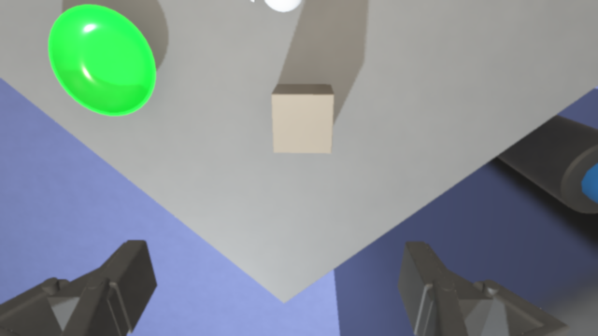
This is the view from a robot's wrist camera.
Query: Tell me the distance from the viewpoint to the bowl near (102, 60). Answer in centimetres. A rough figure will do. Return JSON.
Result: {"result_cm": 33}
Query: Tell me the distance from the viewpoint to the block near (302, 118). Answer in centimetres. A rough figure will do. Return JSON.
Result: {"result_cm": 30}
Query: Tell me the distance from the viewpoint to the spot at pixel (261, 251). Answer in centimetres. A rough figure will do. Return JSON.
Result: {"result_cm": 43}
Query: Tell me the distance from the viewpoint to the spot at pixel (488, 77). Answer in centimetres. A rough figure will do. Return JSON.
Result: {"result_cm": 33}
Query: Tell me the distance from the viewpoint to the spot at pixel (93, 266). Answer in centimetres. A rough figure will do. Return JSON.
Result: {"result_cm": 168}
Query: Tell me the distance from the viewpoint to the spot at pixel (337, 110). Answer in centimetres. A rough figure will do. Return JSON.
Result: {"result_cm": 35}
